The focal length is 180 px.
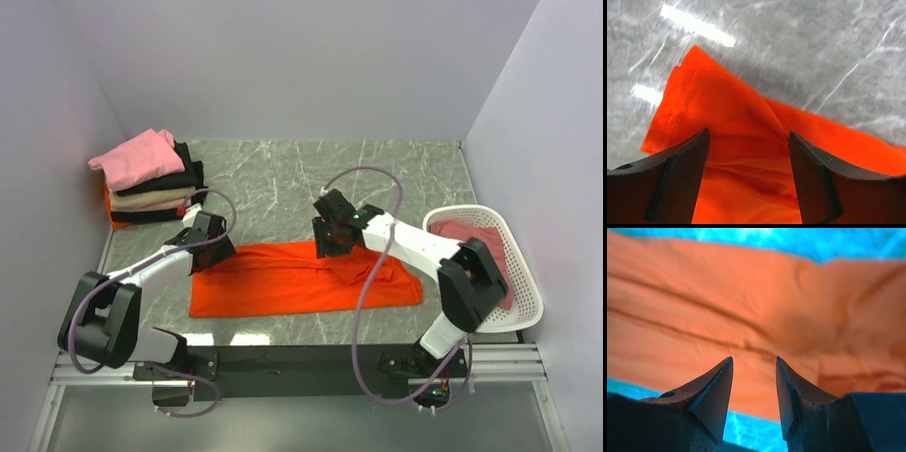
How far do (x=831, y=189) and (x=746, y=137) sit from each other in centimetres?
10.8

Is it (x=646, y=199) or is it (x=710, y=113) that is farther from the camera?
(x=710, y=113)

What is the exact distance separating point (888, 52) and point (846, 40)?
4.6 centimetres

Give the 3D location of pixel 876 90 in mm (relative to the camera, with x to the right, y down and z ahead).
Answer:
(118, -22, 176)

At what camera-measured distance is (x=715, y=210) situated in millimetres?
186

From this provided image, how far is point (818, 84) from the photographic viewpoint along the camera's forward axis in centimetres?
16.4

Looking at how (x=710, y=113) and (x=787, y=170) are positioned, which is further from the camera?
(x=787, y=170)

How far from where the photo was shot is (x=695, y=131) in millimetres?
155

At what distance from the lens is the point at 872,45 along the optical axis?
16.3 cm

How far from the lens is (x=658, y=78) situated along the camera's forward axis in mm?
139

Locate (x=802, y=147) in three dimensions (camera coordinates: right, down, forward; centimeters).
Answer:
(2.8, 2.0, 10.8)

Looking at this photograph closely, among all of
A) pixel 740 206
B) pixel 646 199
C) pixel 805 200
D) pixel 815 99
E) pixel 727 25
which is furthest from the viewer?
pixel 740 206

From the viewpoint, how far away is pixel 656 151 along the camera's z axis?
15.1 centimetres

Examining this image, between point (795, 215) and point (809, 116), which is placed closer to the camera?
point (809, 116)

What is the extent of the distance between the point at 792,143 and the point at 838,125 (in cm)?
6.7

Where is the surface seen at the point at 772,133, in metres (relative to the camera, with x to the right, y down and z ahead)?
(0.015, 0.019, 0.170)

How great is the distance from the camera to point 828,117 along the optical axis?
0.174m

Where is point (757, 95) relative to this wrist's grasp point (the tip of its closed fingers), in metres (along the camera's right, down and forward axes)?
(0.007, -0.032, 0.006)

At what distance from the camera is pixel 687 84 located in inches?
5.75

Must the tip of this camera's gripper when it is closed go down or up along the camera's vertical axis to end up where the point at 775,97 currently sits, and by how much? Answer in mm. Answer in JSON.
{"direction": "up", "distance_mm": 31}

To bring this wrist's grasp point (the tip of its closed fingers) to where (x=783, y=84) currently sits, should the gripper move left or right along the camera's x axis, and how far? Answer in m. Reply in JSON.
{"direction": "right", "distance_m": 0.030}

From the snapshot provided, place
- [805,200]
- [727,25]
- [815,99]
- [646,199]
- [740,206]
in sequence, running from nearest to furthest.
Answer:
[646,199]
[805,200]
[727,25]
[815,99]
[740,206]

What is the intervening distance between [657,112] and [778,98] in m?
0.099

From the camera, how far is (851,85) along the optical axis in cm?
17.0

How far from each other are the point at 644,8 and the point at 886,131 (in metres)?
0.244

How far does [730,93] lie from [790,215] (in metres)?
0.151

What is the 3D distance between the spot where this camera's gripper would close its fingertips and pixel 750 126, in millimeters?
16
